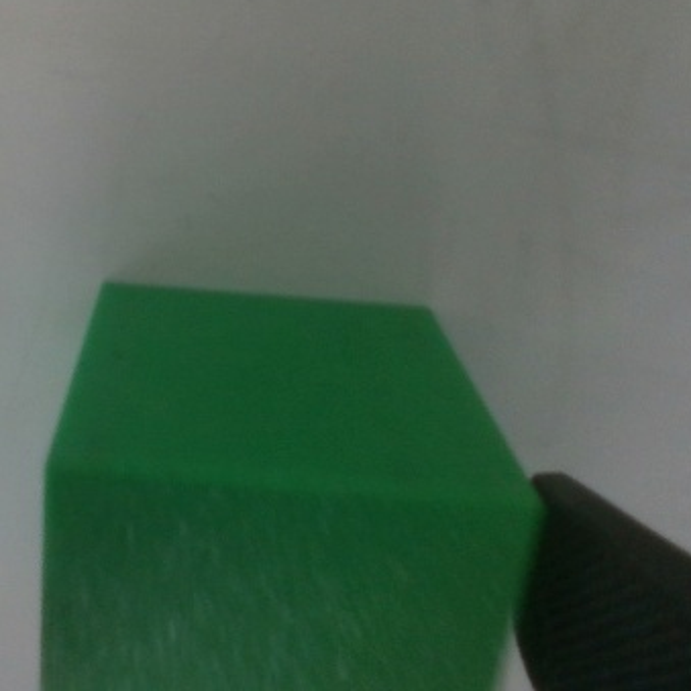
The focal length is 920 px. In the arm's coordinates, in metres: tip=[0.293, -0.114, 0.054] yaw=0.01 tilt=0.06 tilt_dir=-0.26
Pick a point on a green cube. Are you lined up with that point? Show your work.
Green cube: at (284, 490)
Going straight down, the gripper lands at: (242, 564)
Offset right in the image ≈ 0.003 m
Offset up in the image ≈ 0.021 m
Image right, in the arm's axes = (cos(yaw), sin(yaw)) = (cos(0.01), sin(0.01)) = (1.000, 0.010)
Image up, in the arm's axes = (-sin(yaw), cos(yaw)) = (-0.010, 1.000)
Move = offset right × image right + offset up × image up = 0.003 × (1.000, 0.010) + 0.021 × (-0.010, 1.000) = (0.003, 0.021) m
Goal = tip + move = (0.293, -0.114) + (0.003, 0.021) = (0.296, -0.093) m
Length of the move = √(0.003² + 0.021²) = 0.021 m
Lined up (within 0.02 m)? 0.021 ≥ 0.02, so no
